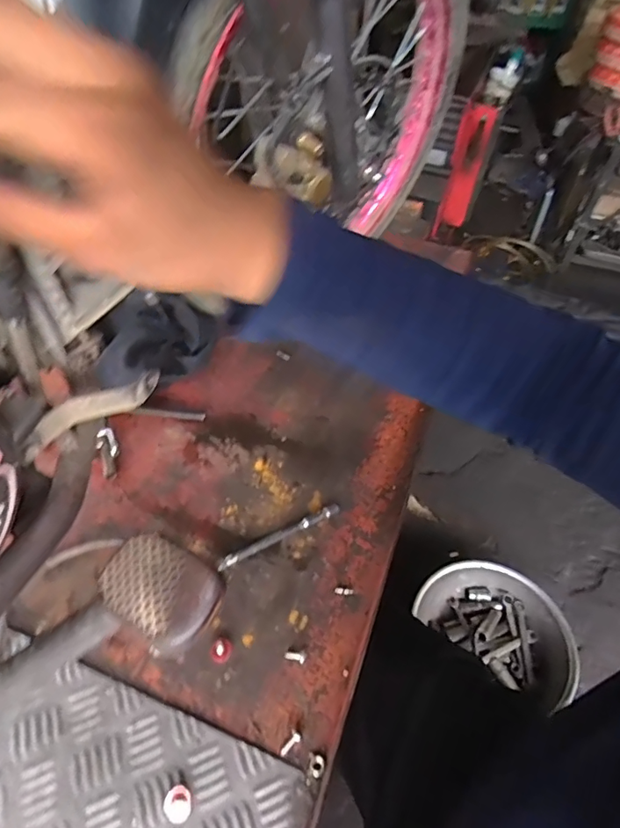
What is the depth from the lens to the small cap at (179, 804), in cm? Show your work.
Opposite edges: (177, 784), (177, 825)
Real size across the line of sight: about 3.2 cm
Size in pixels = 825 - 784 = 41 px
Focal length: about 500 px
Distance from the camera = focal length * real size / size in pixels = 500 * 3.2 / 41 = 39.0 cm
